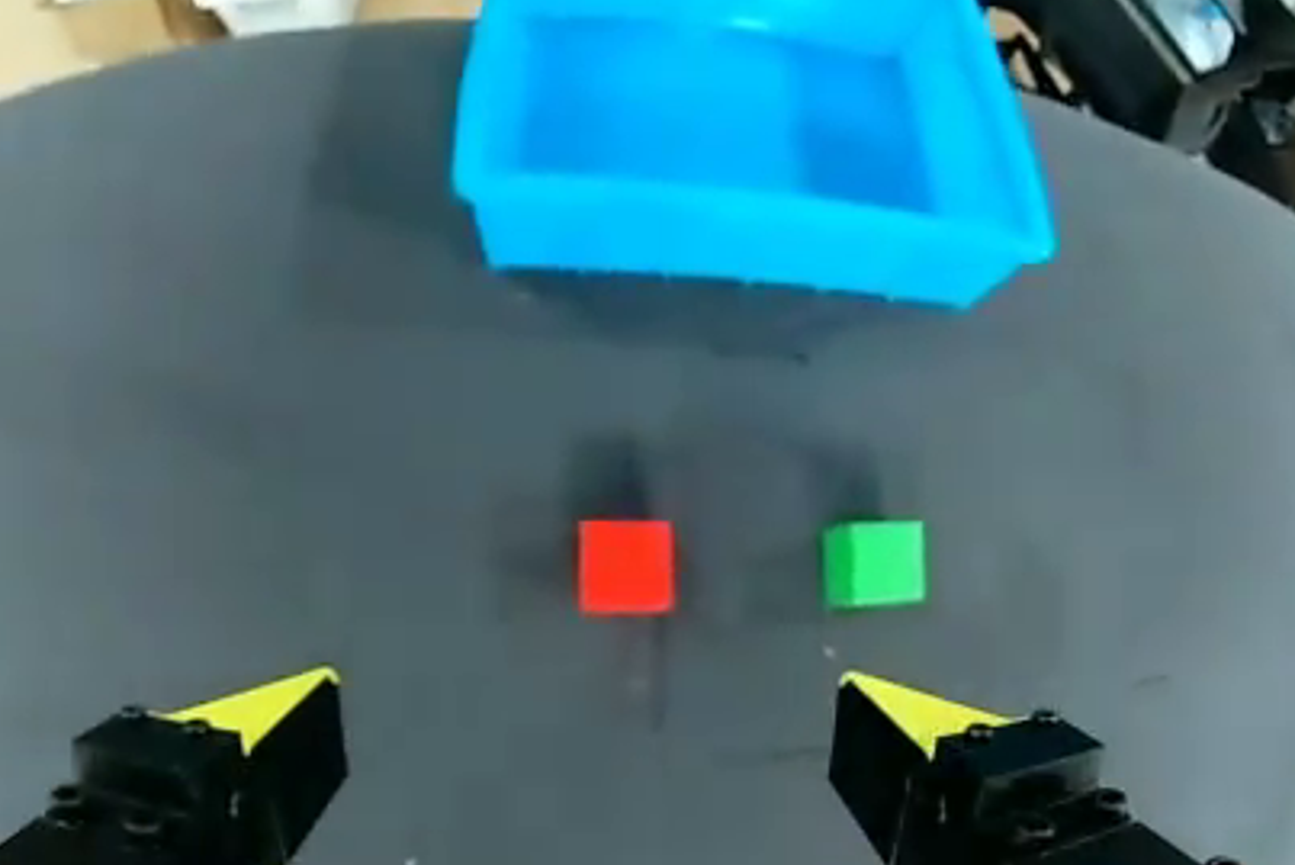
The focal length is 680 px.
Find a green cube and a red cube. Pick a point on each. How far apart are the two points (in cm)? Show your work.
Green cube: at (869, 554), depth ~ 22.9 cm
Red cube: at (628, 554), depth ~ 22.6 cm
Gap in the image plane ~ 8.8 cm
Depth gap = 22.9 - 22.6 = 0.3 cm
Total distance = sqrt(gap in the image plane**2 + depth gap**2) = sqrt(8.8**2 + 0.3**2) = 8.8 cm
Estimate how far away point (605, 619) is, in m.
0.248
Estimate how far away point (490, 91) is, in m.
0.221
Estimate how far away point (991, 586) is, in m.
0.256
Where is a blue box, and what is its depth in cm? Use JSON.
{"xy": [698, 98], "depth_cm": 29.8}
